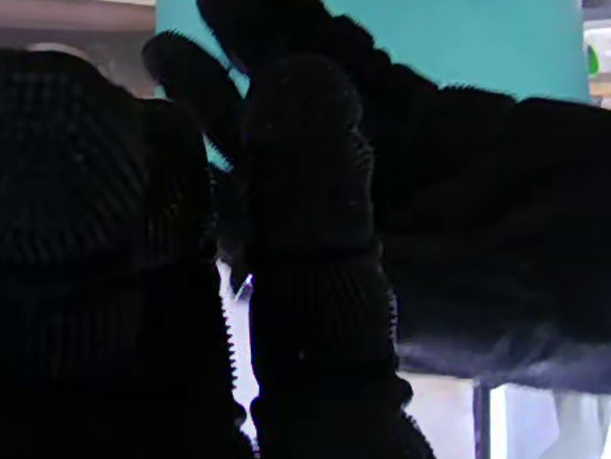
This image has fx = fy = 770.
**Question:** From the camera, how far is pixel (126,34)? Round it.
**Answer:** 67 cm.

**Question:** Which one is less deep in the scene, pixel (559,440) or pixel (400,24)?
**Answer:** Pixel (400,24).

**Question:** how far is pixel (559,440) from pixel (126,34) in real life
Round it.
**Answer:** 128 cm.

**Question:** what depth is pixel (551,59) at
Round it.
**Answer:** 43 cm.

